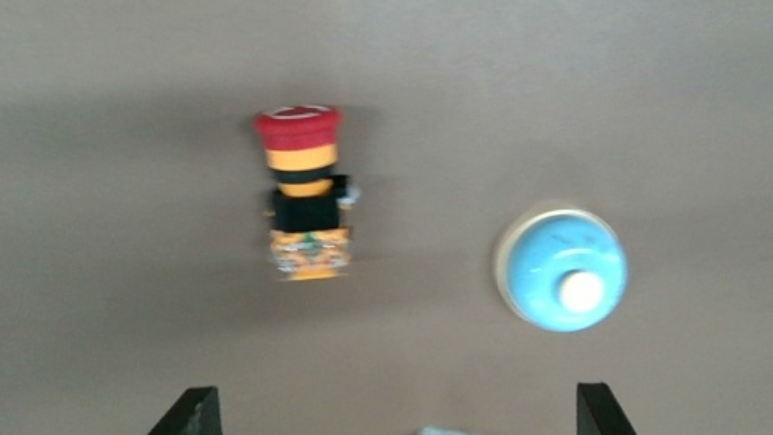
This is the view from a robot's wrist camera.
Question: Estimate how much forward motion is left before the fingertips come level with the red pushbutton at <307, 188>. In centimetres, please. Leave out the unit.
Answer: 11.4

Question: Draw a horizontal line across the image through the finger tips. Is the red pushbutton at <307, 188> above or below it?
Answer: above

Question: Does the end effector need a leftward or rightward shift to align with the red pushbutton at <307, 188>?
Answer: left

